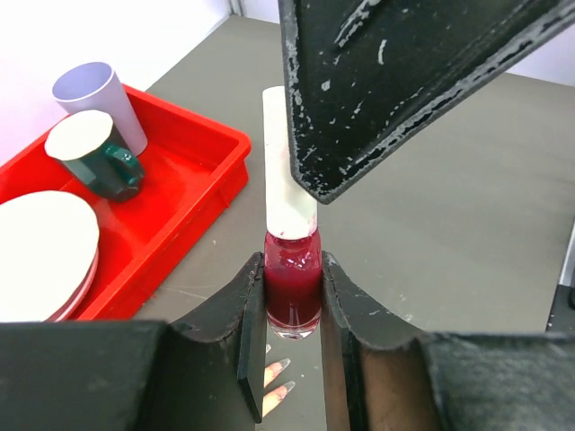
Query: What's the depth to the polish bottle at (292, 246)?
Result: 10.8 centimeters.
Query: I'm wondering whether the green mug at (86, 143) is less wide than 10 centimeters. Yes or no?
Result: Yes.
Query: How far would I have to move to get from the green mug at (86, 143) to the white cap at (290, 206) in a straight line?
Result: 41.2 centimeters.
